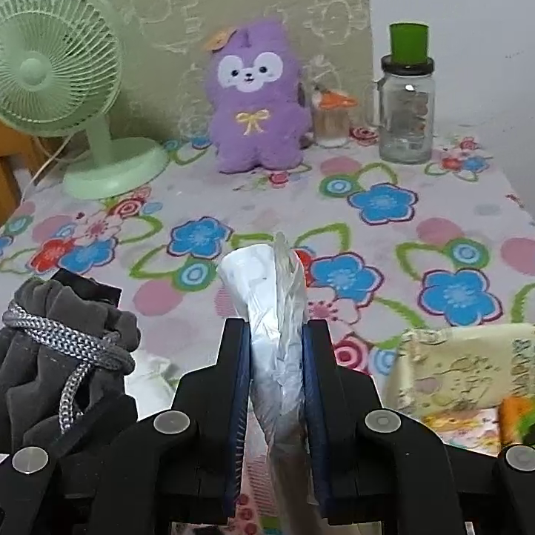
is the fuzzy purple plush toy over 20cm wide no
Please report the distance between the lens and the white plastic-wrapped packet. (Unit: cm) around 12.2cm
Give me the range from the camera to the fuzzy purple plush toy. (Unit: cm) around 60.0cm
